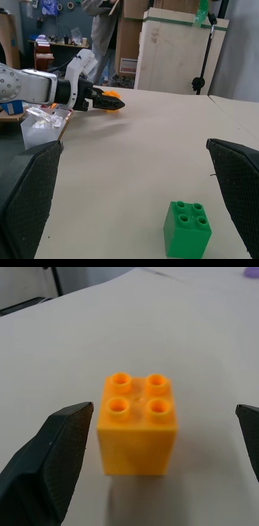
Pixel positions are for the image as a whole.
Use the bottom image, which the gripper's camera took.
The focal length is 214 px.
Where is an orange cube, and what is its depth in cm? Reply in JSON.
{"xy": [137, 423], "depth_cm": 8.6}
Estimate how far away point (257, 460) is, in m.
0.082
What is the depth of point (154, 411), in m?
0.089
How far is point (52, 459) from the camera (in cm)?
6.1
